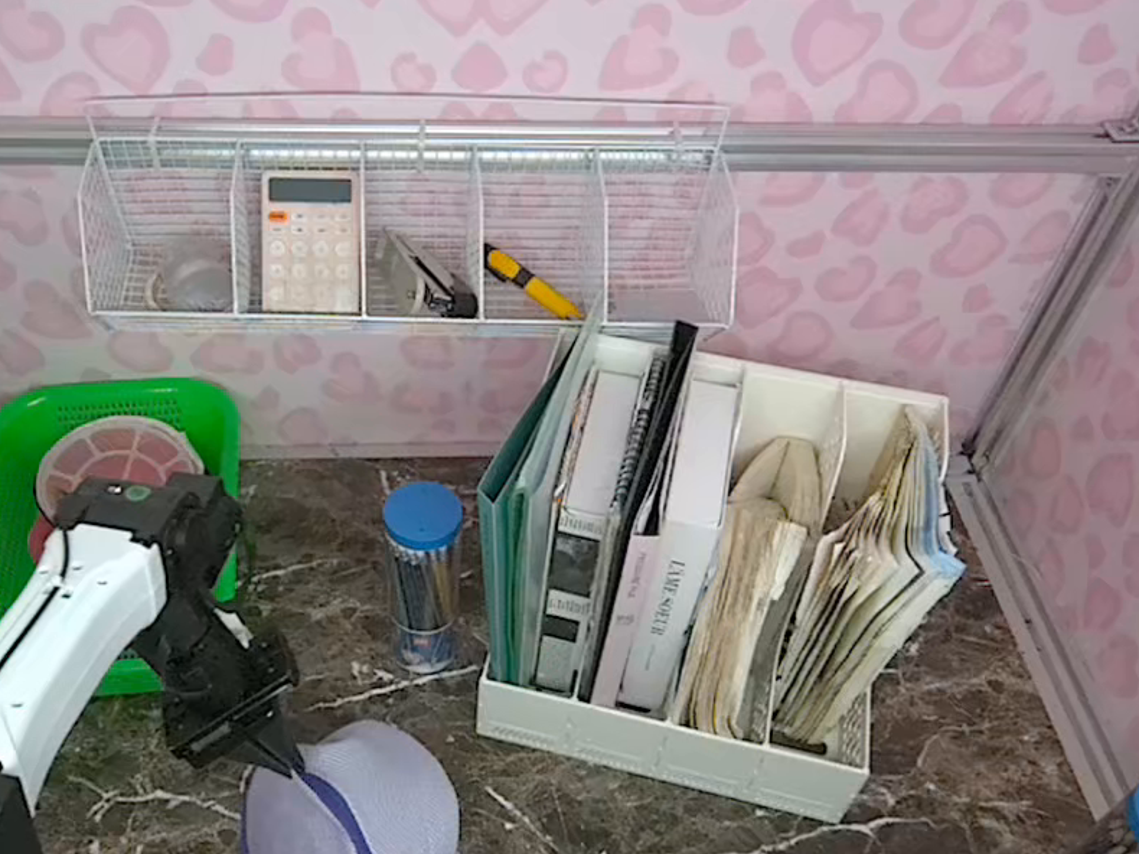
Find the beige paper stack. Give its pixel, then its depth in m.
(725, 687), 0.894 m
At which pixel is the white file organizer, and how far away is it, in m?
(721, 561), 0.871 m
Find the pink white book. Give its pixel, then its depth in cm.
(669, 571), 85.6 cm
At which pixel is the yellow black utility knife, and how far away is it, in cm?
(499, 261), 101.1 cm
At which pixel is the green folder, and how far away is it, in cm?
(515, 483), 76.6 cm
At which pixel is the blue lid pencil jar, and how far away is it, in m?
(424, 520), 0.904 m
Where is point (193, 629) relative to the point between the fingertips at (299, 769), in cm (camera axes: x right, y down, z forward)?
-5.8, -11.4, -10.4
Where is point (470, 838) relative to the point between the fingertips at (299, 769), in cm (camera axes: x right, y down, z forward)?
13.6, 8.5, 12.0
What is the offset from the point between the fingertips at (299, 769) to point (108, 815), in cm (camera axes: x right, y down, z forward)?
-18.4, 7.1, 14.2
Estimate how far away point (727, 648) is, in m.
0.890
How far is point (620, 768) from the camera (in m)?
0.975
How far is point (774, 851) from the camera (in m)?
0.932
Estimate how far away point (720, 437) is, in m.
0.875
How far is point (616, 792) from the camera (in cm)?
96.2
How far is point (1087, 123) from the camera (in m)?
0.974
